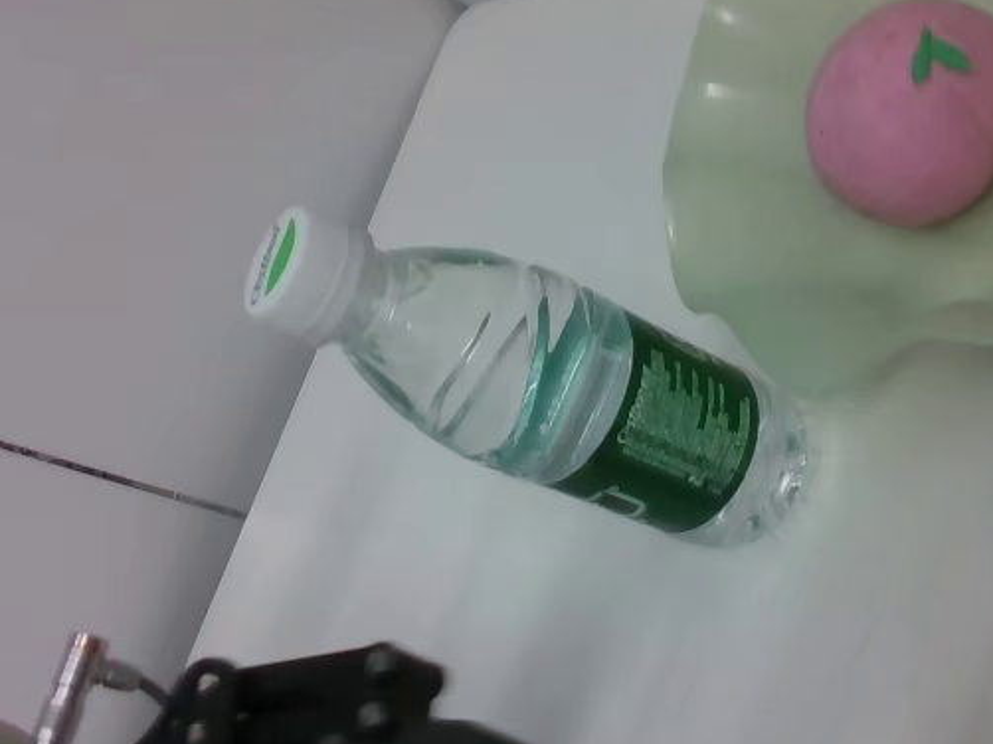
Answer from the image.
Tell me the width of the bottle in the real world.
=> 5.7 cm
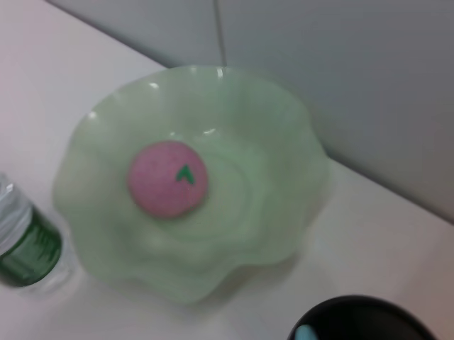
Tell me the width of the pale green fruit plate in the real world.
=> 20.4 cm
